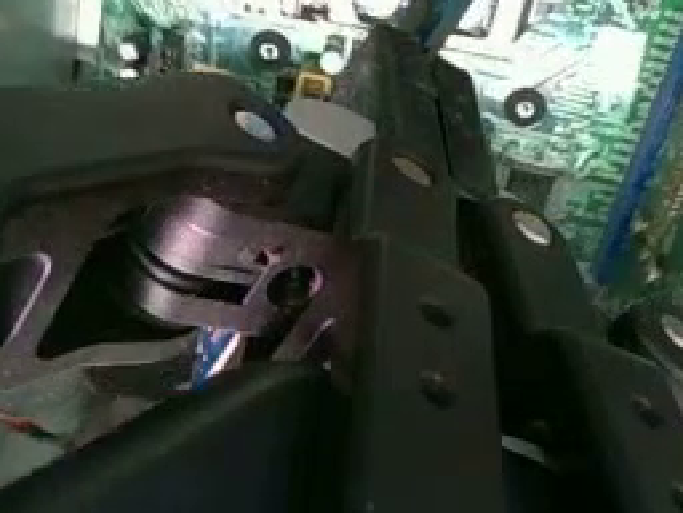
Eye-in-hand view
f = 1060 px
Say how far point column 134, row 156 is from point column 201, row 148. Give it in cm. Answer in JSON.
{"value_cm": 0.9}
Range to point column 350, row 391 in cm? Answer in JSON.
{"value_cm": 8.4}
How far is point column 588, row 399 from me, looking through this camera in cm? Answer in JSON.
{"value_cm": 9.8}
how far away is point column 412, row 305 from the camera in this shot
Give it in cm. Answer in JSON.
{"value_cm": 9.5}
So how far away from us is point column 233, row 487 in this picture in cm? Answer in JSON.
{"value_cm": 7.8}
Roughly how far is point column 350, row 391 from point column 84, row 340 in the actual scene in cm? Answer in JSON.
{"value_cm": 3.7}
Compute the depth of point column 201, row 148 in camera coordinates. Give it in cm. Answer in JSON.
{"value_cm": 10.7}
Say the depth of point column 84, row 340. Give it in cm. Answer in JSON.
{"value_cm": 10.9}
